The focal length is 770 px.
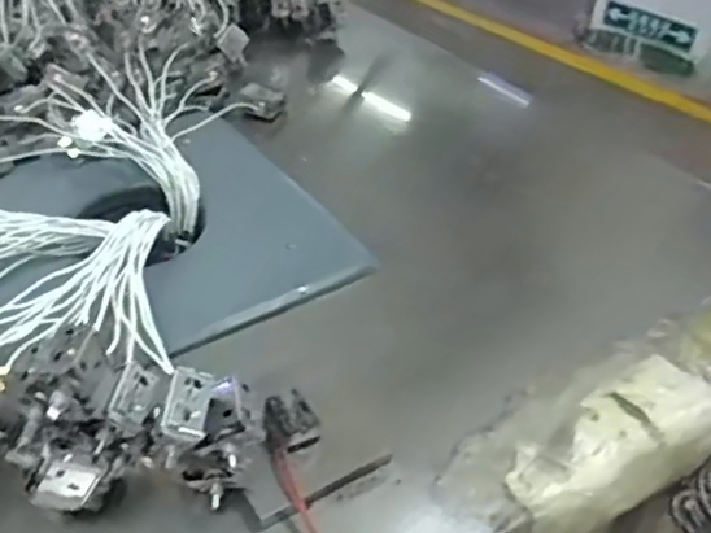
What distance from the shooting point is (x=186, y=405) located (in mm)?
414

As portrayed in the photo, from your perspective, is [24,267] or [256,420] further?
[24,267]

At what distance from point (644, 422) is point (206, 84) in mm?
553

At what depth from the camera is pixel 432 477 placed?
20.08 inches

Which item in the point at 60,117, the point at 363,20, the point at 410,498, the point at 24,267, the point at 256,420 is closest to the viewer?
the point at 256,420

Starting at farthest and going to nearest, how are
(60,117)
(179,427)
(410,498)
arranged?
(60,117) → (410,498) → (179,427)

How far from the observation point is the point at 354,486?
50.0 centimetres

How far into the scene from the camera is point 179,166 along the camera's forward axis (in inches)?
26.98

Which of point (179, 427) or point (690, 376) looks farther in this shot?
point (690, 376)

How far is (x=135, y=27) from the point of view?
765 mm

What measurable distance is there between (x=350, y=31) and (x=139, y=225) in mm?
584

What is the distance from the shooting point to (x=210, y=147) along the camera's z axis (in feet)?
2.585

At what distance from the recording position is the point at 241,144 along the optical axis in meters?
0.791

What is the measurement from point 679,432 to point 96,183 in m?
0.527

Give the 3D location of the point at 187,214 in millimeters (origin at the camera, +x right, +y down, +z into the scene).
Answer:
(-152, -47, 678)

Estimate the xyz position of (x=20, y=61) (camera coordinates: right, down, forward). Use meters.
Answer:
(-0.395, -0.242, 0.849)

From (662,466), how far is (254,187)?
17.60 inches

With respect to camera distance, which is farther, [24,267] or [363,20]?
[363,20]

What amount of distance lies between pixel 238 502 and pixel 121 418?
0.103 m

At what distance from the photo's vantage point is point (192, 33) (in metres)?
0.781

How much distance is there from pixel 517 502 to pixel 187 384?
0.223 metres

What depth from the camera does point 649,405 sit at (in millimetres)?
567

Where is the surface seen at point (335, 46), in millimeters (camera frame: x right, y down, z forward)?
(-30, -300, 1045)
